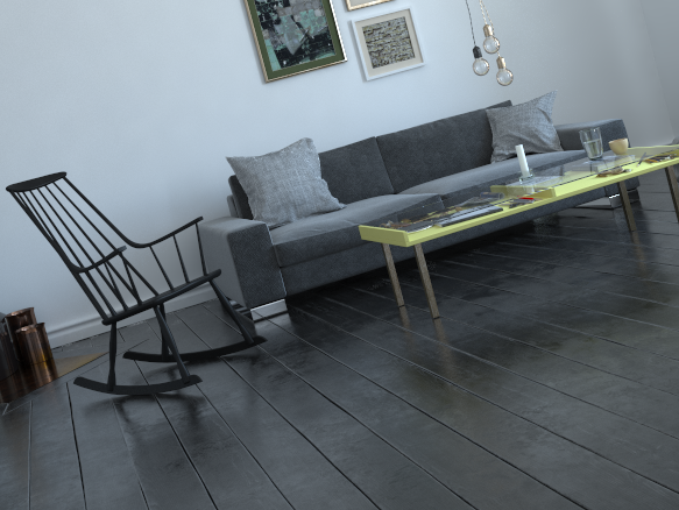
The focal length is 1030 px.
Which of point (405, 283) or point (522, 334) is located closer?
point (522, 334)

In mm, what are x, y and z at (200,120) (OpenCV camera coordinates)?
(-862, -835, 6301)

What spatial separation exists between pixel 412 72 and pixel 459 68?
331 millimetres

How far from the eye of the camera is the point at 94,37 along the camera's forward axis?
19.9 ft

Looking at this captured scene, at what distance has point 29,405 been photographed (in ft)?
15.5

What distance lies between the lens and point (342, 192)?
20.1ft

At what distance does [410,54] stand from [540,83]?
953 mm

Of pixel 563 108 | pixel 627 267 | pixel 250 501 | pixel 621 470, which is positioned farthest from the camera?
pixel 563 108

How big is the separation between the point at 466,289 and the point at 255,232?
3.79 feet

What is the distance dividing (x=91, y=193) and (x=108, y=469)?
298cm

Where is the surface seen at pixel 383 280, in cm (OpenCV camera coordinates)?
(23, 13, 554)

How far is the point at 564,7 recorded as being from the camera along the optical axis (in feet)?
22.8

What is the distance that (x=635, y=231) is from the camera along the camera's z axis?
5.08 m

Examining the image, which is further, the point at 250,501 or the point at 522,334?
the point at 522,334

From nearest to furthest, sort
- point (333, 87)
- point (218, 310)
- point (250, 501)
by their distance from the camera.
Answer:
point (250, 501)
point (218, 310)
point (333, 87)

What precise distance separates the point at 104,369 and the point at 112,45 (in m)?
2.10

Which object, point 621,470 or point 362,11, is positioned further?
point 362,11

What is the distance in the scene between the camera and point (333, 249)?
537 centimetres

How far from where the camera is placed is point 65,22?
19.8 feet

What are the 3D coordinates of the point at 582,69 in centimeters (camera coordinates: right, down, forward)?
(167, -128, 703)

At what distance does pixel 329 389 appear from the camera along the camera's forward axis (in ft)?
12.2

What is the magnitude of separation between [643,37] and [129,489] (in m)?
5.30

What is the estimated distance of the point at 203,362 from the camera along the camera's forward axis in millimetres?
4693
